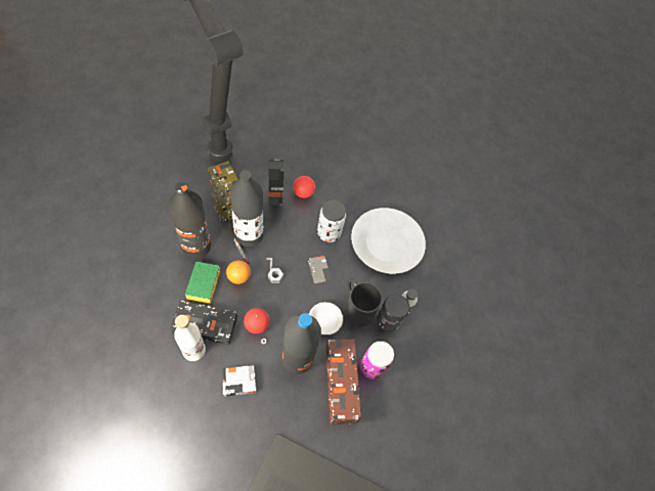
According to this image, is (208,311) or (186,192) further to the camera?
(208,311)

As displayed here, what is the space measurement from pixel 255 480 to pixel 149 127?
1.189m

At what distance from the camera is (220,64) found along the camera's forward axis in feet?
4.109

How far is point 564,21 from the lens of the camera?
2.264 m

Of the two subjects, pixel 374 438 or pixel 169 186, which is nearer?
pixel 374 438

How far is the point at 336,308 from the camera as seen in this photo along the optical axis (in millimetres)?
1444

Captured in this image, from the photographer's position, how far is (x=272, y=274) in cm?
150.3

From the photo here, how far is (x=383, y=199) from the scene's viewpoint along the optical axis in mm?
1680

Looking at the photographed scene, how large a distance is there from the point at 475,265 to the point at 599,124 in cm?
89.2

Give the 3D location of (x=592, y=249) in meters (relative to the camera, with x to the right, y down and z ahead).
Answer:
(0.891, 0.012, 1.675)

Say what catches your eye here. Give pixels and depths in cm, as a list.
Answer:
- mug (363, 301): 148.9 cm
- bottle (301, 343): 115.5 cm
- box (221, 188): 141.8 cm
- card (319, 269): 152.8 cm

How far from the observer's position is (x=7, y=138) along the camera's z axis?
5.371 ft

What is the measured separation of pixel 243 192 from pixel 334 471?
74.9cm

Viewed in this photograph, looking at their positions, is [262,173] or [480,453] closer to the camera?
[480,453]

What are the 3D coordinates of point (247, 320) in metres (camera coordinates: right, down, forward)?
(-0.221, 0.207, 1.369)

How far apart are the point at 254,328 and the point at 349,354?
269 mm

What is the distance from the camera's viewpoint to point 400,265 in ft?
5.092

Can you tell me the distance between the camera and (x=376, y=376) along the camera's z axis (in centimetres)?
135.3
